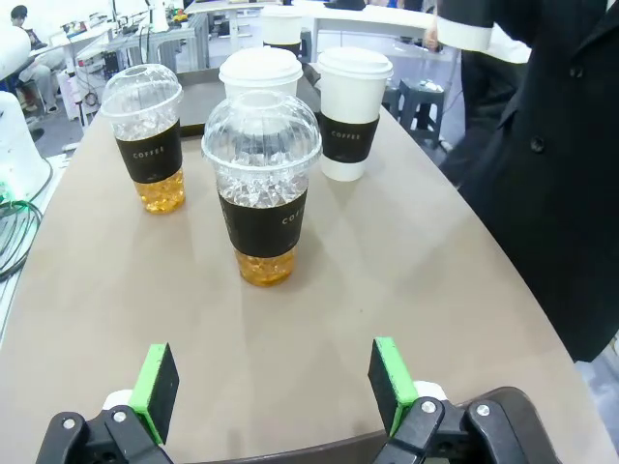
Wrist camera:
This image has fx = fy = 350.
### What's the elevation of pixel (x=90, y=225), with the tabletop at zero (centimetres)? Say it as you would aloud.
Zero centimetres.

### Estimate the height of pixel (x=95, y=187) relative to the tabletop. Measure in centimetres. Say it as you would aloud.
Zero centimetres.

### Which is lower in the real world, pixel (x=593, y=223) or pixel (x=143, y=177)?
Pixel (x=143, y=177).

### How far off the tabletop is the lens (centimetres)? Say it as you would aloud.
Twenty-eight centimetres.

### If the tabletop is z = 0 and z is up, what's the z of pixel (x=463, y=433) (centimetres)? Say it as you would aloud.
Nineteen centimetres.

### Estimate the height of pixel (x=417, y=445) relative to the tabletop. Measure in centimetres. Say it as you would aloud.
Nineteen centimetres.

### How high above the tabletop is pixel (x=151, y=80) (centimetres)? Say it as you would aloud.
Seventeen centimetres.

